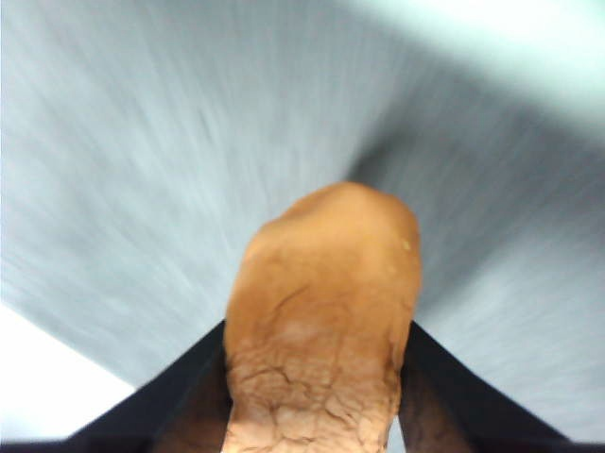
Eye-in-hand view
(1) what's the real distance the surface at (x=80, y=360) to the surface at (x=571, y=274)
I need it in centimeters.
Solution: 23.8 cm
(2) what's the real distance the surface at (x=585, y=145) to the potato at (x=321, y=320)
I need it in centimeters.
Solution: 10.5 cm
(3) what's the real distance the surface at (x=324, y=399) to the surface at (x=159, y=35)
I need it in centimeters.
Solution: 14.2 cm
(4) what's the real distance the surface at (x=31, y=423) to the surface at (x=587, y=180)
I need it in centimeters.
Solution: 31.5 cm
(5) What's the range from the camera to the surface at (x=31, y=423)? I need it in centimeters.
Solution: 25.8 cm
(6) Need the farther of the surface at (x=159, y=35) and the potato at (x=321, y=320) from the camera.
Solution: The surface at (x=159, y=35)
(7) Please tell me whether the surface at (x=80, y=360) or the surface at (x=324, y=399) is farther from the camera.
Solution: The surface at (x=80, y=360)
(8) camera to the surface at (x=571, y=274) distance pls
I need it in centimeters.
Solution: 15.0 cm
